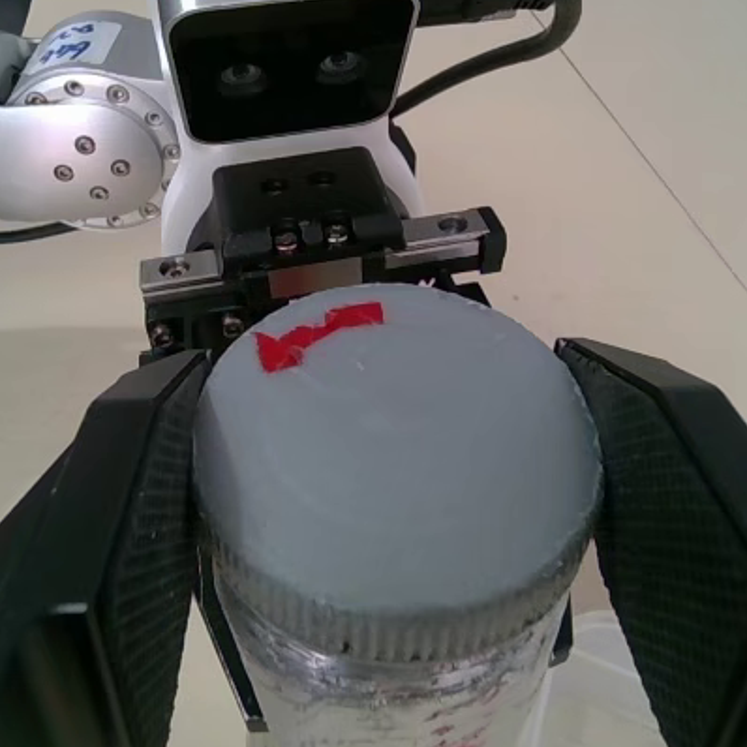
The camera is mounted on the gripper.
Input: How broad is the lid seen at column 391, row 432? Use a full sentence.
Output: The width across the lid seen at column 391, row 432 works out to 0.046 metres.
